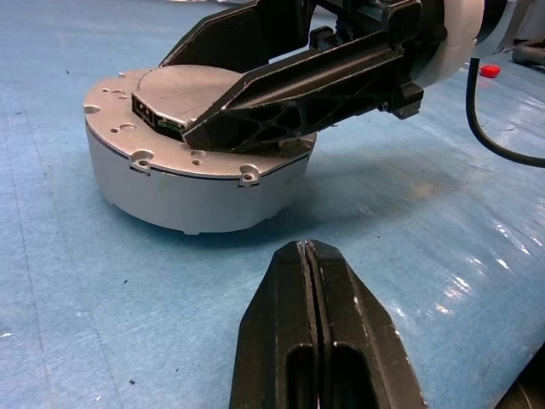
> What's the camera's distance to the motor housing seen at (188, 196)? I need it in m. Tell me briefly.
From the viewpoint of this photo, the motor housing seen at (188, 196) is 0.118 meters away.
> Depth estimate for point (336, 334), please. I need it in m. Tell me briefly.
Measured from the camera, point (336, 334) is 0.061 meters away.
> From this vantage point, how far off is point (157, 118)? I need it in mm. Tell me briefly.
The camera is separated from point (157, 118) by 121 millimeters.
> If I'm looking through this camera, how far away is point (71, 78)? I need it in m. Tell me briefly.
Point (71, 78) sits 0.234 meters from the camera.
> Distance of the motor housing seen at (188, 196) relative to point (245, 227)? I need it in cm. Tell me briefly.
Taking depth into account, point (245, 227) and the motor housing seen at (188, 196) are 2.8 centimeters apart.
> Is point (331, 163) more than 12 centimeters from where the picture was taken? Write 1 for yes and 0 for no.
1
